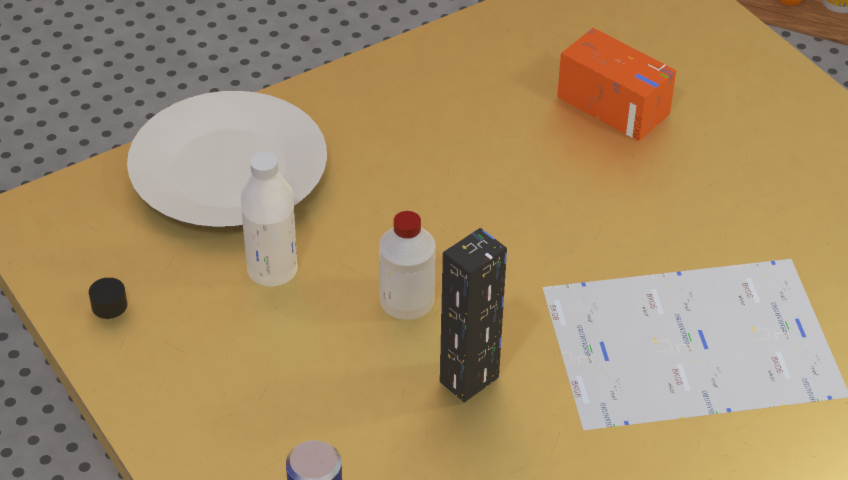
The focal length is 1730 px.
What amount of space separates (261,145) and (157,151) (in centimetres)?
12.8

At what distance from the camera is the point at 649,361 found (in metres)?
1.905

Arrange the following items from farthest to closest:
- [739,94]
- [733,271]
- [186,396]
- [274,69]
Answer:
[274,69]
[739,94]
[733,271]
[186,396]

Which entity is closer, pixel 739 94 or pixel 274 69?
pixel 739 94

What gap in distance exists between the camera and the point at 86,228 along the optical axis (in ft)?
6.697

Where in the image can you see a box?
(472, 313)

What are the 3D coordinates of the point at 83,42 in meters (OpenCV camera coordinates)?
(-0.654, -0.379, 3.312)

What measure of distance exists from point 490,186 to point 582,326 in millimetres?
246

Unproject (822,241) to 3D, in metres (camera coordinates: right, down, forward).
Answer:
(0.471, 0.002, 2.037)

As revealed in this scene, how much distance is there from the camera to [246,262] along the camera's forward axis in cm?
198.2

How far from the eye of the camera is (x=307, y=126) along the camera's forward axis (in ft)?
7.021

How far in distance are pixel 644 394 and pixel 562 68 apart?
493 mm

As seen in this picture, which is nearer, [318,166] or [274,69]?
[318,166]

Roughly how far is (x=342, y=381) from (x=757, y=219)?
1.804 feet

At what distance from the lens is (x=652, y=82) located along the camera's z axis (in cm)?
212.2

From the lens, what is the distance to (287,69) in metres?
3.261

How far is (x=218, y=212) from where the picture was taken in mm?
2050

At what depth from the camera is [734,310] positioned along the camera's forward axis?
1.959 metres
